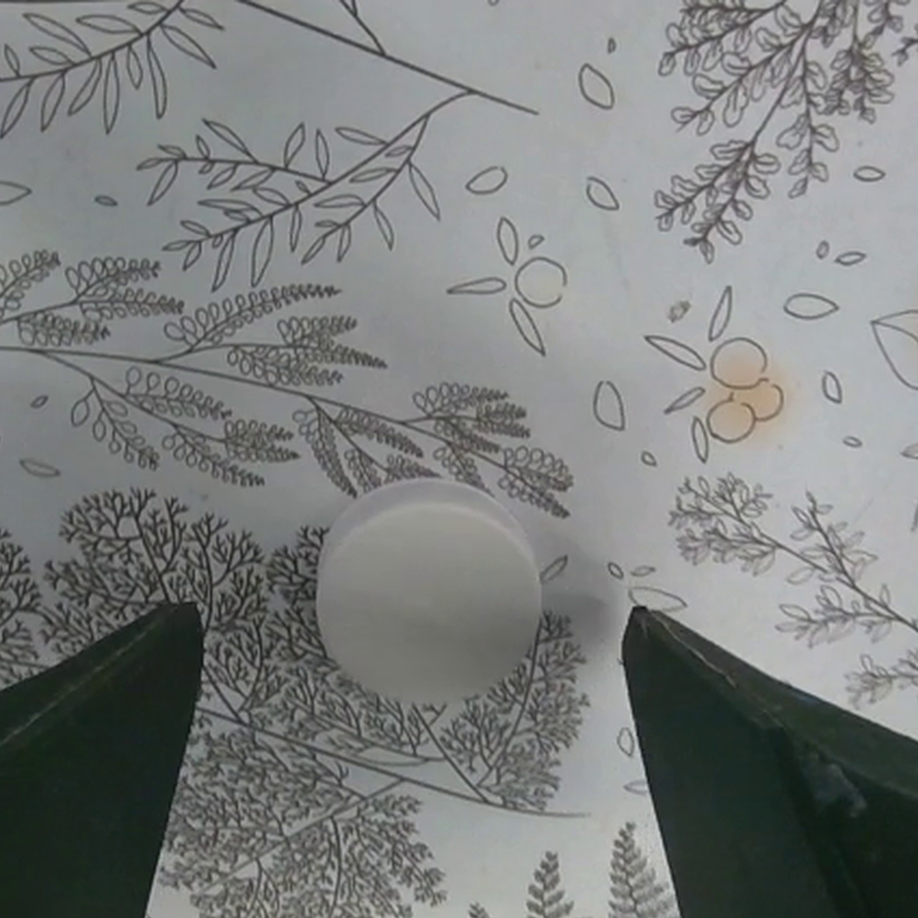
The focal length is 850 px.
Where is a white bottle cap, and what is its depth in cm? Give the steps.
Position in the image: (429, 596)
Edge pixels: (428, 479), (428, 702)
Apparent span = 702 − 479 = 223 px
Physical span ≈ 4.0 cm
Depth = focal length × physical span ÷ apparent span = 850 × 4.0 ÷ 223 = 15.2 cm
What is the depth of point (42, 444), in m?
0.145
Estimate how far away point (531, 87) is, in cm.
12.7
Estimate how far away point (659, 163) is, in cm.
13.2
